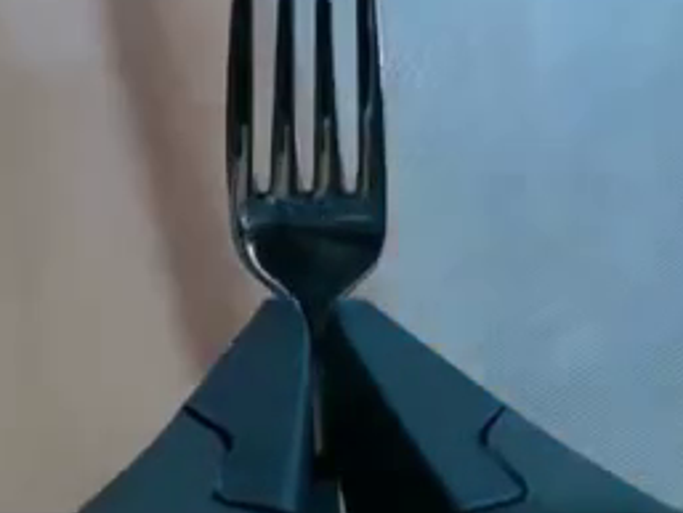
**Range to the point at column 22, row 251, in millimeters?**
192 millimeters

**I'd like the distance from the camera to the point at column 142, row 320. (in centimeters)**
19.1 centimeters

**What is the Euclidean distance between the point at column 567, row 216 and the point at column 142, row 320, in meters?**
0.104 meters

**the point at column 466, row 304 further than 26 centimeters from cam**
no

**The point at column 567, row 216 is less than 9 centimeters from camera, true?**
no

